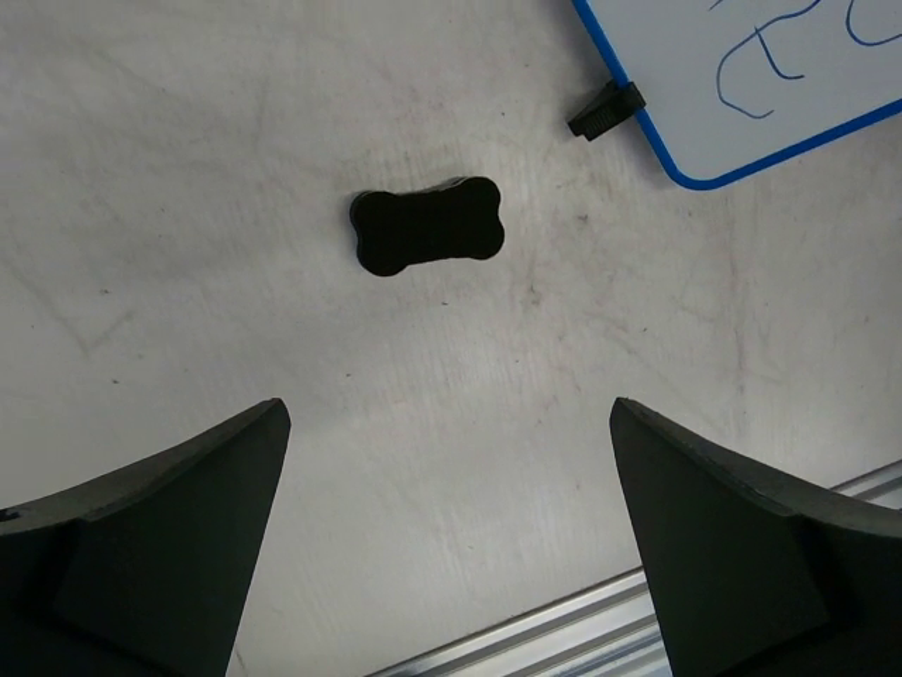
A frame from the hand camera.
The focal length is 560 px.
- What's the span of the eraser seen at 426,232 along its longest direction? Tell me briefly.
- 6.9 cm end to end.
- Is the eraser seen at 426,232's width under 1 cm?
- no
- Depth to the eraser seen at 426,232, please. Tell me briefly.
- About 26.0 cm.
